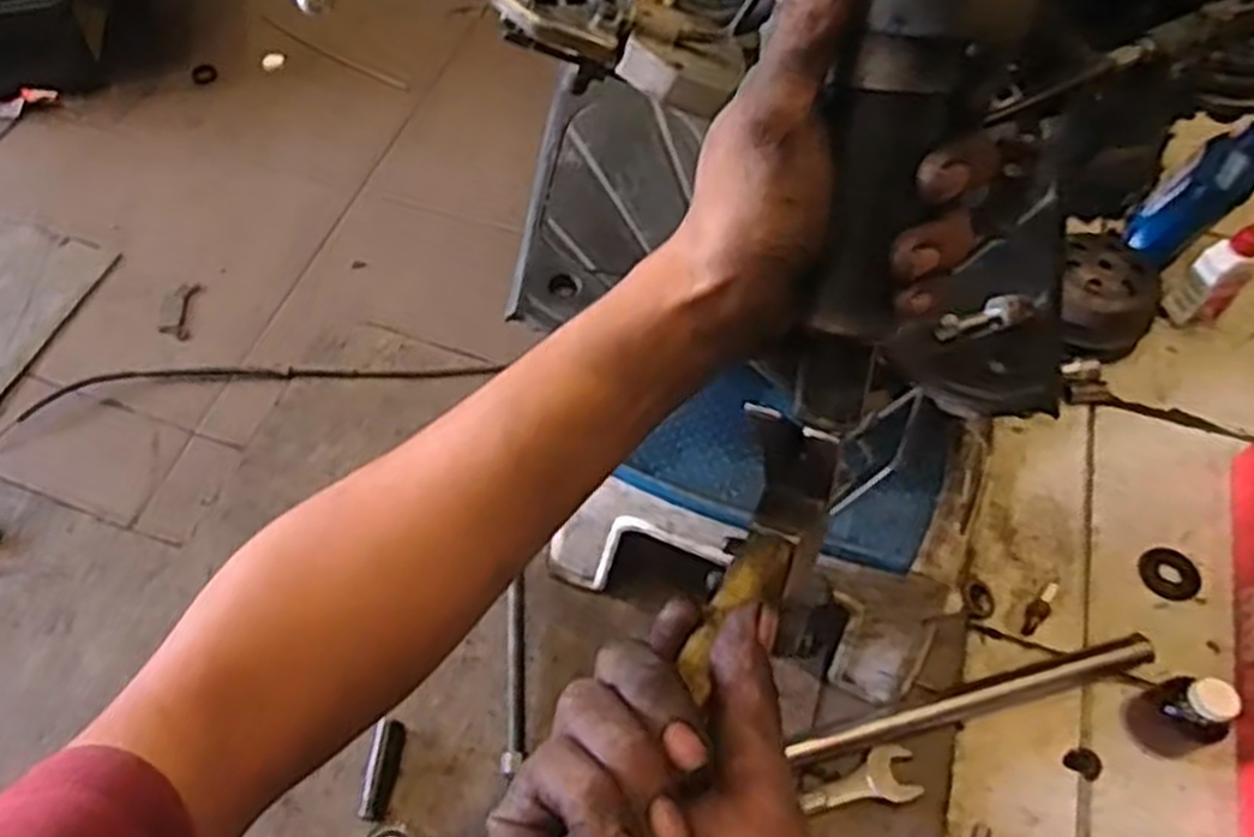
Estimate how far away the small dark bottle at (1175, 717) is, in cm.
76.1
